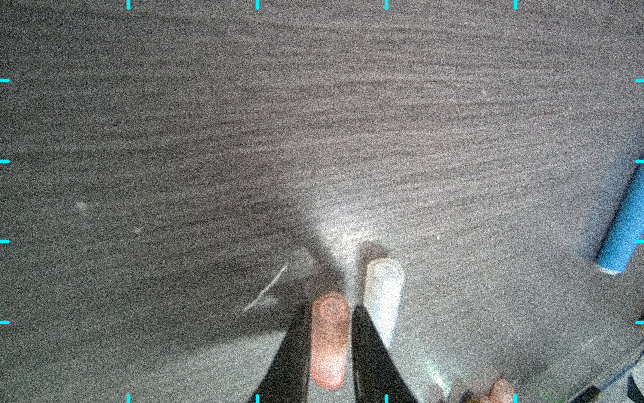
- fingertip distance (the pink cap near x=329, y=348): 0.9 centimeters
